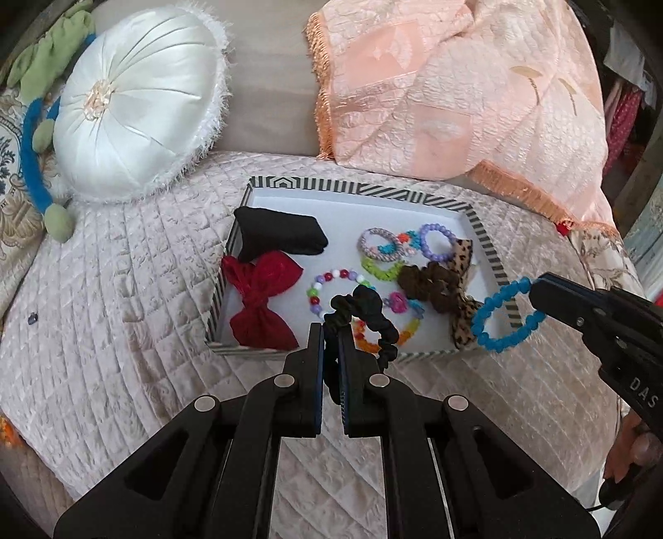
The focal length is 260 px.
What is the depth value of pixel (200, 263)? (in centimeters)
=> 27.3 cm
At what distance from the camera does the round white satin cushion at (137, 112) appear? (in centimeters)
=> 23.4 cm
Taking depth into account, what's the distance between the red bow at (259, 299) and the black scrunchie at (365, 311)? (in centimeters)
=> 12.9 cm
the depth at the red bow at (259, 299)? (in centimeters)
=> 23.1 cm
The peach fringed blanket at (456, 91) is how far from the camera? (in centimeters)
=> 31.2 cm
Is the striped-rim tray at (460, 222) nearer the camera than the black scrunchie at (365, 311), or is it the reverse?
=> the black scrunchie
